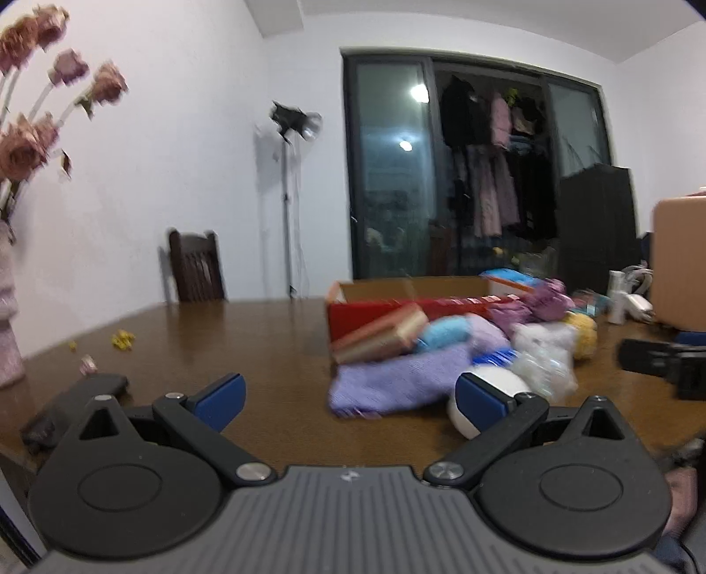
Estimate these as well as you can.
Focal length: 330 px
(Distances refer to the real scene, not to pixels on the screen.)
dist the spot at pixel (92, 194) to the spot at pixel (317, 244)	1.565 metres.
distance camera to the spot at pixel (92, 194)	0.589 metres.
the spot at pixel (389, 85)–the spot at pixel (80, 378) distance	2.462 metres.
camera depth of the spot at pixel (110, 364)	0.389 metres.
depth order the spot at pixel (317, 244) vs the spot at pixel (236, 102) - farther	The spot at pixel (317, 244).
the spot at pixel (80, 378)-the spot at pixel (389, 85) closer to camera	The spot at pixel (80, 378).
